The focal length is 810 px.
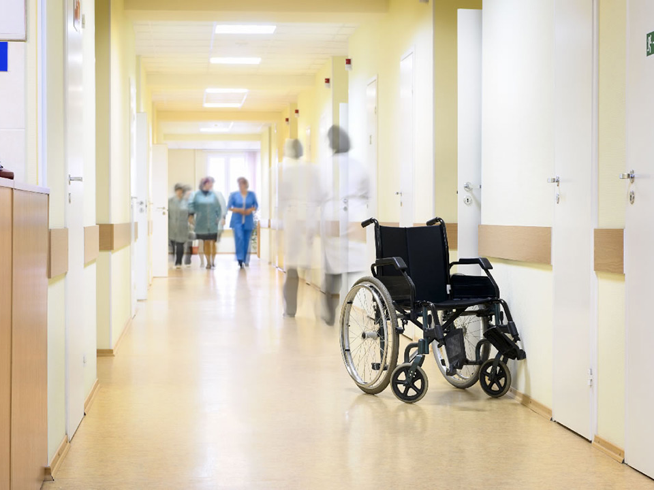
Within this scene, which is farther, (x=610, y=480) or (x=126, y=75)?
(x=126, y=75)

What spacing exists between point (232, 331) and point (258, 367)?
5.69 ft

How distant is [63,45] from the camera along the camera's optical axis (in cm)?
362

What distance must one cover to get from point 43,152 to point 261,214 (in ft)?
51.4

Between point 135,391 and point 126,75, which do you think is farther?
point 126,75

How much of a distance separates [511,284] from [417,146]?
7.07 feet

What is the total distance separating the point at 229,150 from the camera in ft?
77.5

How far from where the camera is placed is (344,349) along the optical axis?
4.97m

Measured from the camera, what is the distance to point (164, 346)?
642 cm

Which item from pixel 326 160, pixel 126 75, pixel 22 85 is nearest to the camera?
pixel 22 85

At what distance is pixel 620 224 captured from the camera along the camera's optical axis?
11.3 feet

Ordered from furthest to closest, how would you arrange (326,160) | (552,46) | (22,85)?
(326,160), (552,46), (22,85)

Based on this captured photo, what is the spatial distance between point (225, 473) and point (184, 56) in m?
8.57

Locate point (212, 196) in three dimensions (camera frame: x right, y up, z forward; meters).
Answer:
(-2.18, 0.92, 15.38)

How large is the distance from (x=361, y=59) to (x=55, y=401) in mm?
6455

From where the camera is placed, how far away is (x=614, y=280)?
138 inches

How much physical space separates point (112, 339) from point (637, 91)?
419 cm

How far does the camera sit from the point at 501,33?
485cm

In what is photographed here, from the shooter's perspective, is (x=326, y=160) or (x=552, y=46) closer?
(x=552, y=46)

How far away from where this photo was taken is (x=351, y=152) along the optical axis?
962 centimetres

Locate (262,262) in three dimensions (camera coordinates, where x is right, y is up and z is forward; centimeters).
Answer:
(-140, -38, 1768)

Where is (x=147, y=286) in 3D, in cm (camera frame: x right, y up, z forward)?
(-235, -54, 1062)

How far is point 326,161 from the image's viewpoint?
9305 mm
